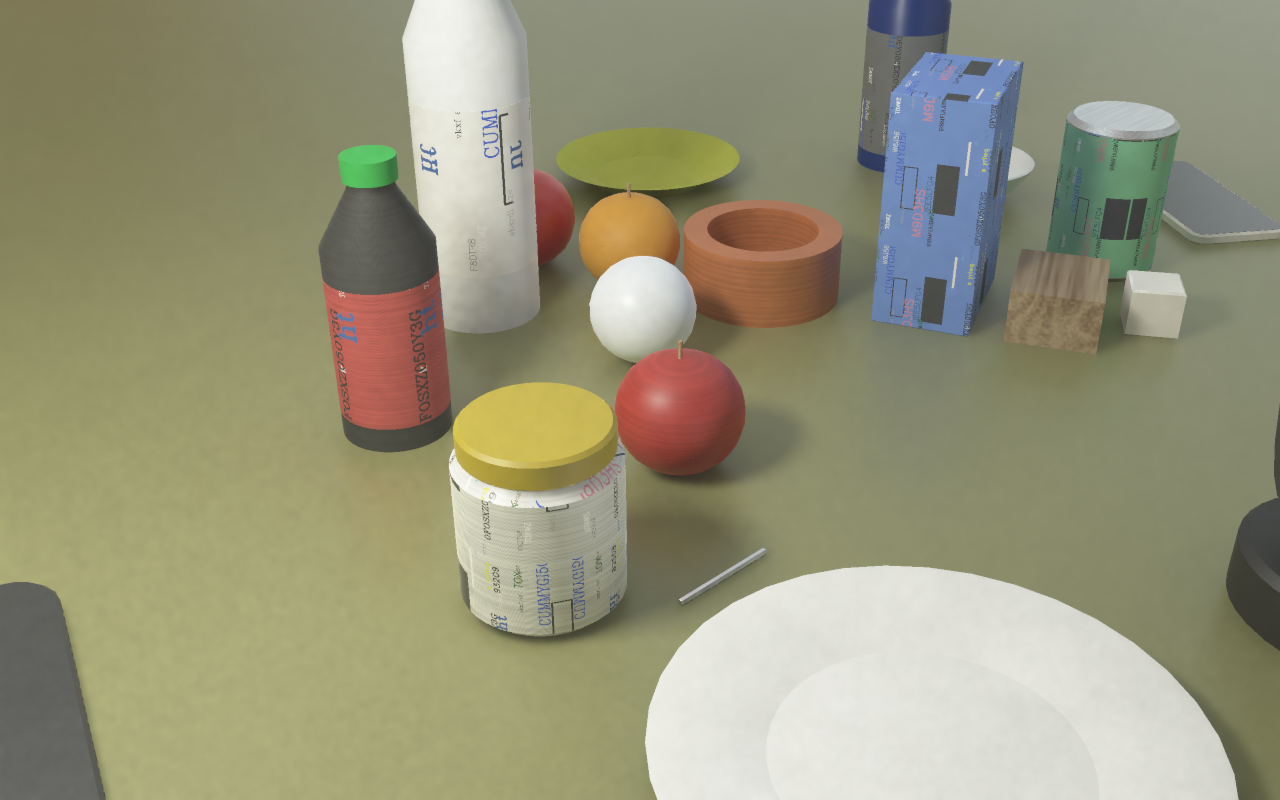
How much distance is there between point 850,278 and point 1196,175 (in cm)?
35.6

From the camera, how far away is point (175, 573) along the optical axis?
660 millimetres

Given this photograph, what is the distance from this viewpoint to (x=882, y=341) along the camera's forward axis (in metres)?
0.868

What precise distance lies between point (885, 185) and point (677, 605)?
0.343m

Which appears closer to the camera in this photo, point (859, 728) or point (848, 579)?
point (859, 728)

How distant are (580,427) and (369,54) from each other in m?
0.998

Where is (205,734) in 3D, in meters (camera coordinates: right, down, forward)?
(-0.183, 0.141, 0.563)

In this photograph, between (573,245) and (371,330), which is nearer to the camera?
(371,330)

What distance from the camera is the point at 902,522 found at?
2.271 ft

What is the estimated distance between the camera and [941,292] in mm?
864

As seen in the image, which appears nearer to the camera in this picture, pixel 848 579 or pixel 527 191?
pixel 848 579

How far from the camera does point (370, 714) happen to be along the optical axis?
573mm

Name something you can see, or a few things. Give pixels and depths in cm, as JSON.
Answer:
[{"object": "box", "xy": [944, 190], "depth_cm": 83.2}, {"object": "plate", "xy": [648, 160], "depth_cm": 115.6}]

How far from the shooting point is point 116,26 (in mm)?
1583

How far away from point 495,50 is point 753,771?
0.462 metres

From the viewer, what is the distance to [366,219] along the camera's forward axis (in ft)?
2.291

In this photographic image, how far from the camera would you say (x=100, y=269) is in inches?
38.46

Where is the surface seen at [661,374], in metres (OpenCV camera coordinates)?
(0.011, -0.013, 0.701)
